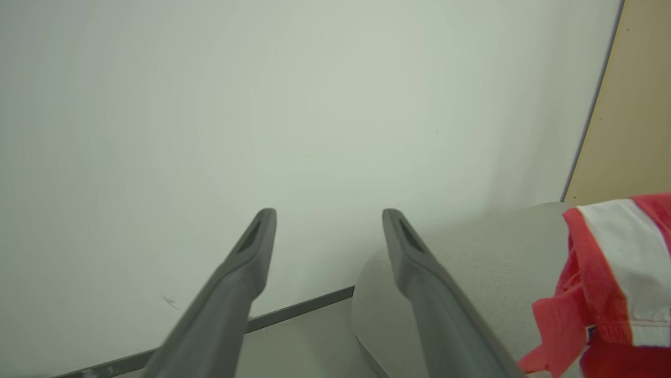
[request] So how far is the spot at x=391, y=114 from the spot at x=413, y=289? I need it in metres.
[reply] around 0.846 m
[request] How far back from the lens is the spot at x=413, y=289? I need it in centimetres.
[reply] around 7.7 cm
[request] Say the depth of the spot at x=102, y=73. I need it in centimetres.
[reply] around 50.8 cm
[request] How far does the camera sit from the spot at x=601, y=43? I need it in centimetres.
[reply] around 122.2 cm
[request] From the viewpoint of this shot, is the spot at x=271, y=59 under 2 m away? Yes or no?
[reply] yes
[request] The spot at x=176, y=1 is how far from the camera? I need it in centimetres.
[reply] around 53.2 cm
